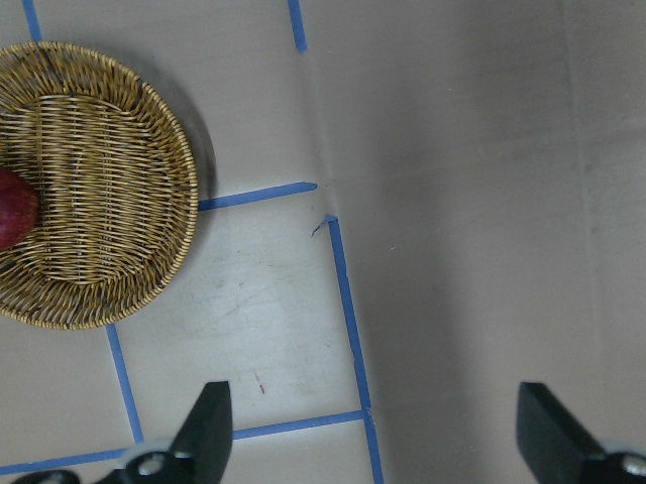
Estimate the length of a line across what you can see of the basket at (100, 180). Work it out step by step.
Actual size ~ 24.0 cm
Opposite edges: (99, 52), (99, 326)
Apparent size = 326 - 52 = 274 px
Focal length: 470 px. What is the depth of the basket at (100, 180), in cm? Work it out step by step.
Depth = focal length * actual size / apparent size = 470 * 24.0 / 274 = 41.2 cm
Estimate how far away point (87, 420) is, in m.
0.479
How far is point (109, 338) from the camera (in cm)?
46.6
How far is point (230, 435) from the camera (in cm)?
14.9
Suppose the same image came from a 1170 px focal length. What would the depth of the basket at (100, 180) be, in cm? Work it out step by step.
Depth = focal length * actual size / apparent size = 1170 * 24.0 / 274 = 102.5 cm
